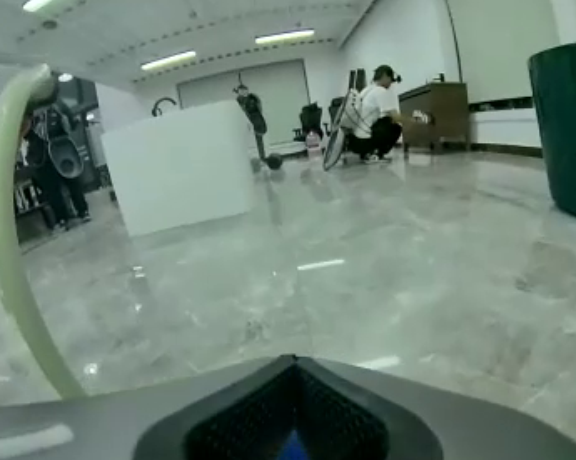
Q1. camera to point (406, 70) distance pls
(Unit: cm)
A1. 330.1 cm

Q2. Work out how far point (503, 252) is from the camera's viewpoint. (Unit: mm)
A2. 480 mm

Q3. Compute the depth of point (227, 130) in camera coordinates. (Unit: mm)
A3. 1157 mm

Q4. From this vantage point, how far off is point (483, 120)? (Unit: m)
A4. 2.138 m

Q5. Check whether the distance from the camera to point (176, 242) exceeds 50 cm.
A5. Yes

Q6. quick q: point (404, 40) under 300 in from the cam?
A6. Yes

